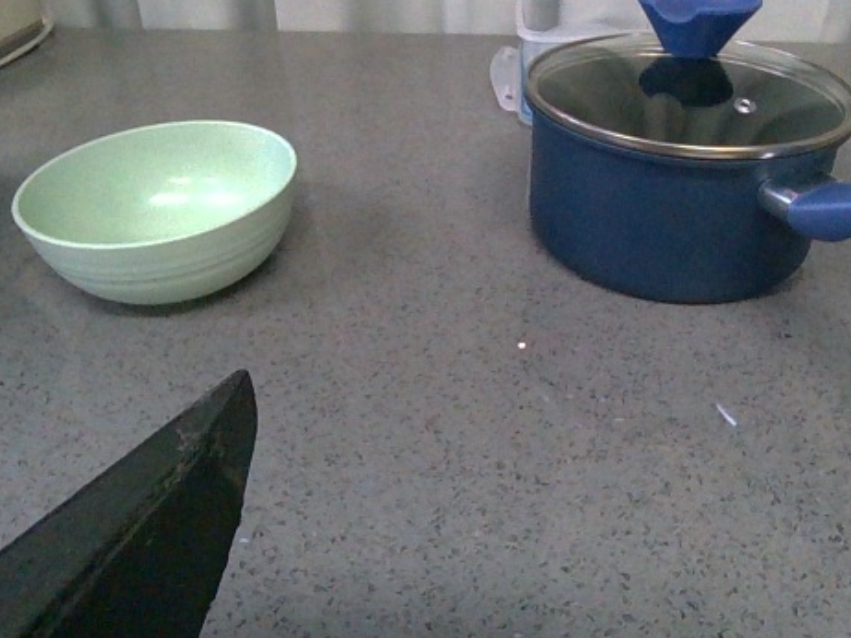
Sideways adjustment for the green bowl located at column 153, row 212 in millimetres? Tell me briefly. Answer: 199 millimetres to the left, approximately.
distance gripper fingertips→the dark blue saucepan in millimetres? Tell me briefly. Answer: About 248 millimetres from the dark blue saucepan.
if the hand moves 420 millimetres straight ahead, does it still fall short of the green bowl
True or false? Answer: False
